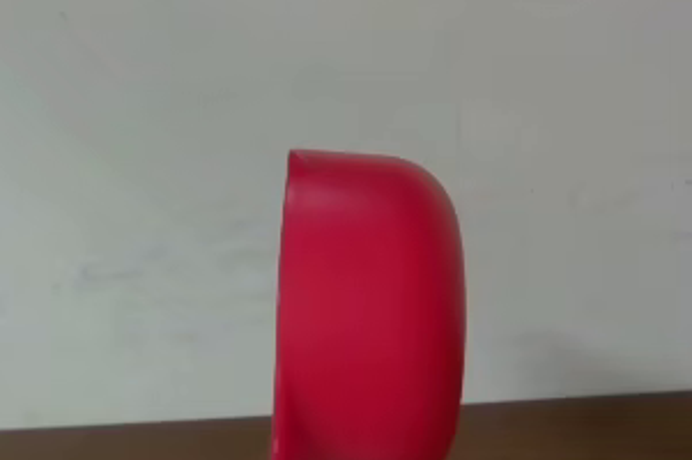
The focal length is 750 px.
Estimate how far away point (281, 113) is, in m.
0.45
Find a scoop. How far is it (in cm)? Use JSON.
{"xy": [371, 277], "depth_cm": 10.4}
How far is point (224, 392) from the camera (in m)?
0.59
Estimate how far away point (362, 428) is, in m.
0.10
